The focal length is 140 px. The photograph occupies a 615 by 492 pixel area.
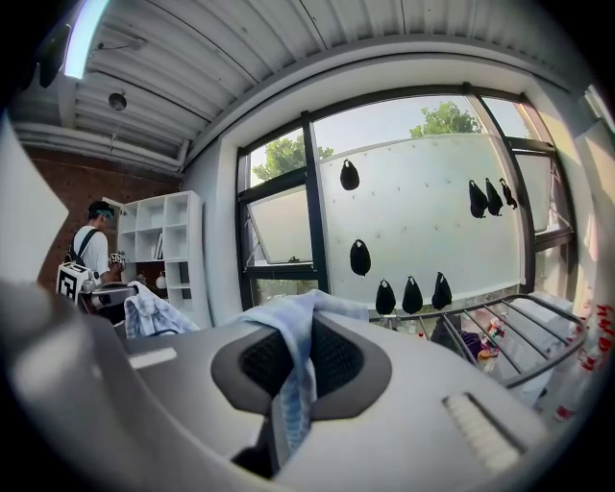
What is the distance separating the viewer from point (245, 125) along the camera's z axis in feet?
3.953

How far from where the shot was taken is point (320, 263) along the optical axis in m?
1.063

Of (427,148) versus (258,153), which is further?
(258,153)

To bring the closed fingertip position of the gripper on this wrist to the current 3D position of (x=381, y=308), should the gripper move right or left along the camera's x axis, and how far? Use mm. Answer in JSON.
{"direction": "right", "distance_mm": 533}

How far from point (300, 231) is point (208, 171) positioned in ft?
4.259

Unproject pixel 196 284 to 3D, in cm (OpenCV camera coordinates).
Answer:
(-105.1, 41.4, 113.6)

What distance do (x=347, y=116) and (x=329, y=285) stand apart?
1495 mm

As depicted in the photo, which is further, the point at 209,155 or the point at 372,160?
the point at 209,155

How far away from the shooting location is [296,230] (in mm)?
1307

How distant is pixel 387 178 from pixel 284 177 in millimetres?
855

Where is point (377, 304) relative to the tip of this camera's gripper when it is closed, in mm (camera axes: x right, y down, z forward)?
(501, 404, 838)

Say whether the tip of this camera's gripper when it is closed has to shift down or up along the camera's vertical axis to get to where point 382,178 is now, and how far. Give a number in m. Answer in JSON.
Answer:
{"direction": "up", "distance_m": 0.519}

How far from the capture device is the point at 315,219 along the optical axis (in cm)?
108.9

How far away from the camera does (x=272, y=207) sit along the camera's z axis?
1.439 m

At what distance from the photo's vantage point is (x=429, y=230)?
0.827m

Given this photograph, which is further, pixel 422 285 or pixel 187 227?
pixel 187 227

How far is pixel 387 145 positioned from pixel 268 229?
131.3cm

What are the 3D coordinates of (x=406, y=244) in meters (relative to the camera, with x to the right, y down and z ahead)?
(0.679, 0.026, 0.894)

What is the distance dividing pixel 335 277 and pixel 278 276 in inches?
19.87

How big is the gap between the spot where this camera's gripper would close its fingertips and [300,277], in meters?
1.082

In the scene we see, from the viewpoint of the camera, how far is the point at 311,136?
44.47 inches

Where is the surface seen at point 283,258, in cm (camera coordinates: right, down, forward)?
(-23.5, 16.3, 136.5)

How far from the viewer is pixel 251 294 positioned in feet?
4.908

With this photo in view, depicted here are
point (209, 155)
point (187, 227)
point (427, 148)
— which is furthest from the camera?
point (209, 155)

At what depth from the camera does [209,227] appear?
1304mm

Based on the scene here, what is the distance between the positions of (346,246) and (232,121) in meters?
1.738

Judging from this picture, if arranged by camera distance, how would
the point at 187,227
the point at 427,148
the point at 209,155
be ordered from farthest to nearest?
the point at 209,155
the point at 187,227
the point at 427,148
